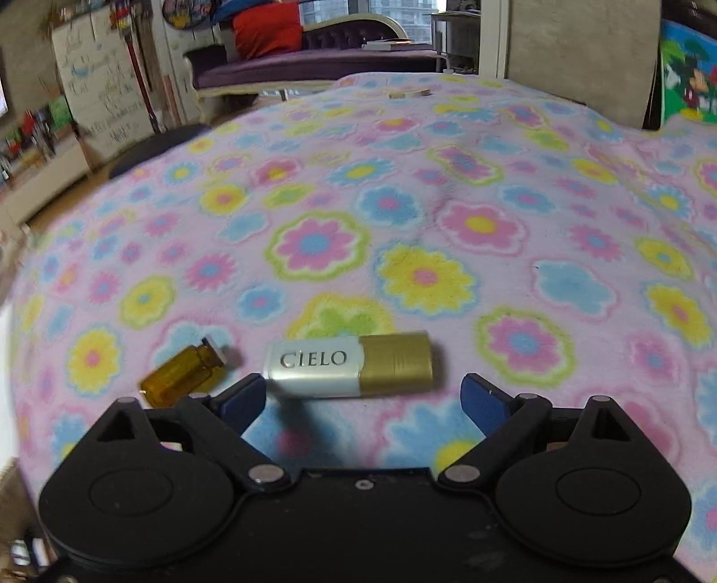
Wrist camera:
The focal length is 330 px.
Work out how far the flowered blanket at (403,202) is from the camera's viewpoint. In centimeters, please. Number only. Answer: 24.9
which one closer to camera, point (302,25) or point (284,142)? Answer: point (284,142)
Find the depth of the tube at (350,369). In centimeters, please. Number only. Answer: 14.0
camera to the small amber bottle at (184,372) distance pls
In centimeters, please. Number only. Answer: 15.5
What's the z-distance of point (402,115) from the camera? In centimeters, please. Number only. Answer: 41.3
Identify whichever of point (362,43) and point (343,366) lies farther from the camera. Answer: point (362,43)
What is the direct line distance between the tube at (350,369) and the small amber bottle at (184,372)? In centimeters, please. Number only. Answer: 9.1
